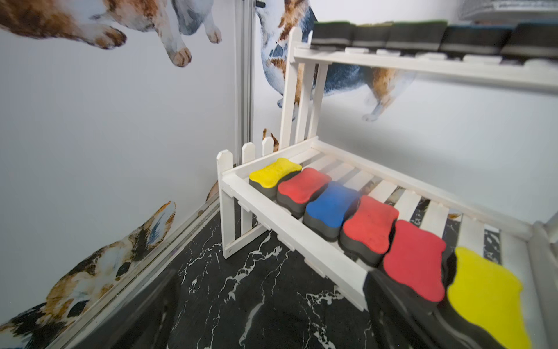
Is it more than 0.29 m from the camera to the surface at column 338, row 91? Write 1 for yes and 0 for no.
1
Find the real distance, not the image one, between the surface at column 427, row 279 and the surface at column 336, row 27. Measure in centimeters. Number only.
21.6
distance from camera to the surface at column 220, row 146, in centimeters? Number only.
48.9
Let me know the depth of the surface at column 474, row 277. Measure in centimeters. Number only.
14.1
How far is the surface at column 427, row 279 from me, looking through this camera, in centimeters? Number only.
13.5
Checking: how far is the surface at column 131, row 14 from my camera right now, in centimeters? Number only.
22.6
